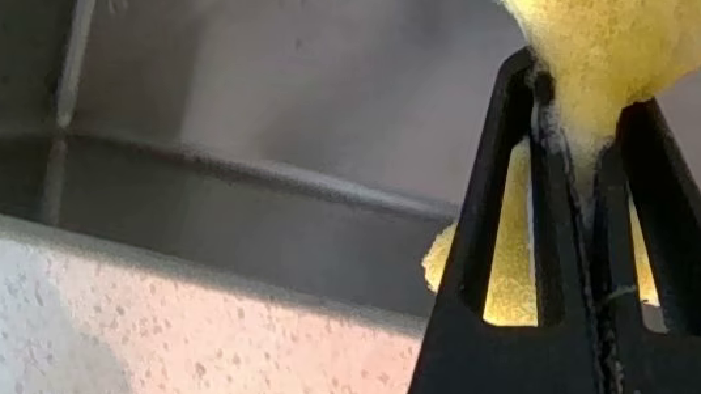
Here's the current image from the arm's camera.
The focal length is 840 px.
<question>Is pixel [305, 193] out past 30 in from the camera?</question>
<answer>no</answer>
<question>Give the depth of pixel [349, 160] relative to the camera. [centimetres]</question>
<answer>Around 56.2 cm.</answer>
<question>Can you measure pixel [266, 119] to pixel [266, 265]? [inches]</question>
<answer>Straight line: 7.9 in.</answer>
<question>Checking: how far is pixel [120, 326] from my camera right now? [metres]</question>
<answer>Roughly 0.379 m from the viewpoint.</answer>
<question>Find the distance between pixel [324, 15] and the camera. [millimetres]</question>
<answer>Maybe 563 mm.</answer>
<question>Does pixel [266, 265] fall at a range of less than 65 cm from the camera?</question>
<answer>yes</answer>
